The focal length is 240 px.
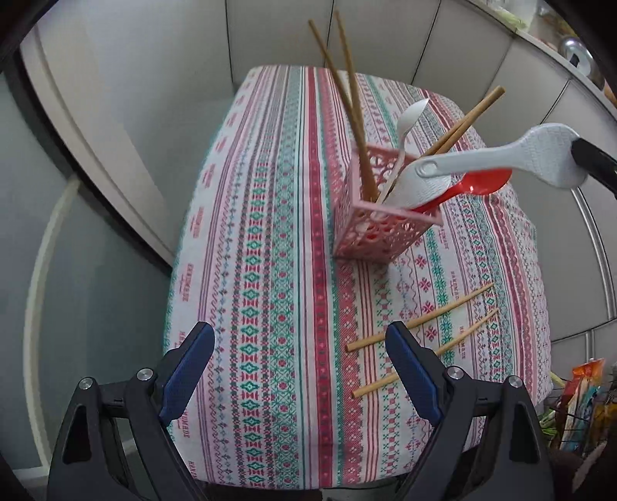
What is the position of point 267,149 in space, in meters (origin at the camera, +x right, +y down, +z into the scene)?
(-0.050, -0.162, 0.316)

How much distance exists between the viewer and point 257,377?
0.655 ft

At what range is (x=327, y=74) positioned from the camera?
447mm

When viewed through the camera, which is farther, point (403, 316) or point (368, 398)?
point (403, 316)

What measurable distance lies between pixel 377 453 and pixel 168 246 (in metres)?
0.39

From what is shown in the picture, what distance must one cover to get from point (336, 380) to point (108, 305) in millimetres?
264

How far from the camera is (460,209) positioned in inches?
11.89

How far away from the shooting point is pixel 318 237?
0.26 m

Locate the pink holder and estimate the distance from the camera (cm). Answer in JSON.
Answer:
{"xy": [380, 227], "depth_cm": 19.0}

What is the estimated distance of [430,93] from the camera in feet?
1.53

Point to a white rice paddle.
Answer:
[501, 156]

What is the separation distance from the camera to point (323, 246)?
25.8cm

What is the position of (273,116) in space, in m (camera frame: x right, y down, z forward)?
(-0.049, -0.248, 0.353)

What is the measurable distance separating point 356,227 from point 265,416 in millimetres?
191

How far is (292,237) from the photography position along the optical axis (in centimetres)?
25.9

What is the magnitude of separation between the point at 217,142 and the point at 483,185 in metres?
0.35

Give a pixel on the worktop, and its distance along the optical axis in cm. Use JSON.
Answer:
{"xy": [270, 270], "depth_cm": 24.3}

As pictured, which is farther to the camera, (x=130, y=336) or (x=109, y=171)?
(x=130, y=336)

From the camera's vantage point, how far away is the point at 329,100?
15.38 inches

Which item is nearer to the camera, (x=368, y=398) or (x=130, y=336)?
(x=368, y=398)
